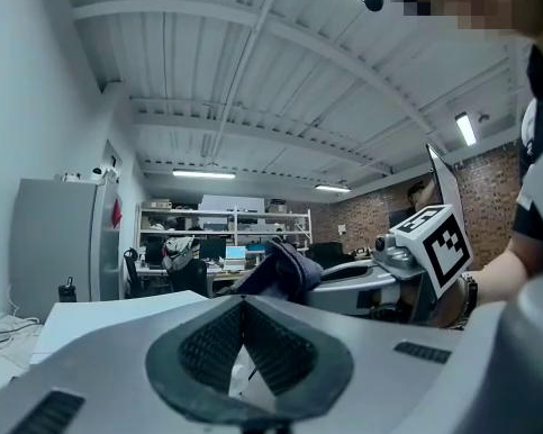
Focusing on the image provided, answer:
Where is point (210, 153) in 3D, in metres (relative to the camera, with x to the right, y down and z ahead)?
(-1.138, -1.234, 2.992)

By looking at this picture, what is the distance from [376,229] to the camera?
4366mm

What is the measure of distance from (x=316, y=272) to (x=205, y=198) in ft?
13.62

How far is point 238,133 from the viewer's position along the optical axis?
2254 mm

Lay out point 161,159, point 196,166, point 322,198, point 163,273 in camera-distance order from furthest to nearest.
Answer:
point 322,198, point 196,166, point 161,159, point 163,273

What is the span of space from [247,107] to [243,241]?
3.04m

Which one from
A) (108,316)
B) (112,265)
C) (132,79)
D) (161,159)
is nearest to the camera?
(108,316)

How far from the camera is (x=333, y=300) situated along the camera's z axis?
15.9 cm

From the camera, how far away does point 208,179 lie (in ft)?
12.47

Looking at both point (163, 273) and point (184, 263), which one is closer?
point (184, 263)

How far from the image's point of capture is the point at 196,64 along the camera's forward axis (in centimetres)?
124.7

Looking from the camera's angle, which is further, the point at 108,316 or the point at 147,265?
the point at 147,265

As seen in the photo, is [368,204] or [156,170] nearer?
[156,170]

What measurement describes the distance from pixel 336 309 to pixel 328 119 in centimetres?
277.9

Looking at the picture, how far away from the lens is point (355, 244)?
4.83 metres

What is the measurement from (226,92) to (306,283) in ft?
7.35

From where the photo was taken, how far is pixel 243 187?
163.41 inches

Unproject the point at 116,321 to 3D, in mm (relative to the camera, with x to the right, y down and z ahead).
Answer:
(-336, 242, 249)

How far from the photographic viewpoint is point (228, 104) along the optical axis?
5.297 ft

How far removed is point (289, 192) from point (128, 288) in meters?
4.17

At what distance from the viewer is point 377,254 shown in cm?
21.2

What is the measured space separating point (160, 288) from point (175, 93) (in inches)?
98.25

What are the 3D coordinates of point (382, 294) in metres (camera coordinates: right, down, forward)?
(0.113, 0.075, 0.151)
